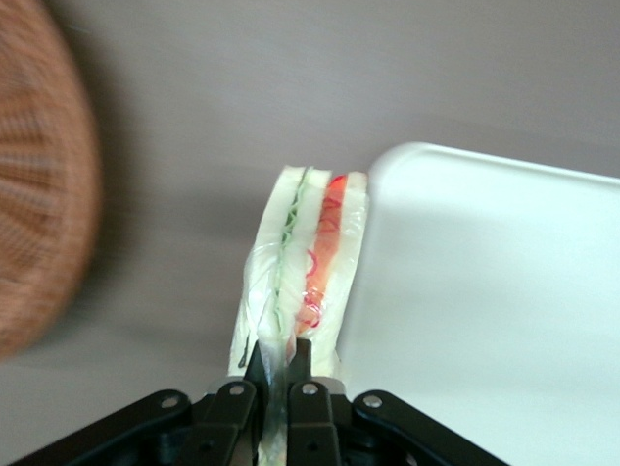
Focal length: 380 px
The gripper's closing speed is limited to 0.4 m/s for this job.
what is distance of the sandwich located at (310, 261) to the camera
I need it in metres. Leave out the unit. 0.163
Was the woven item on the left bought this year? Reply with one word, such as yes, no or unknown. Unknown
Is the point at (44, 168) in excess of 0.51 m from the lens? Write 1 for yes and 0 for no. 0
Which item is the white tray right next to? The white tray is next to the wrapped sandwich.
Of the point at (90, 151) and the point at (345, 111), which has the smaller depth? point at (90, 151)
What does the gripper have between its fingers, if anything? The gripper is holding a sandwich in clear plastic wrap.
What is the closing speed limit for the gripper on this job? The gripper's closing speed is limited to 0.4 m/s.
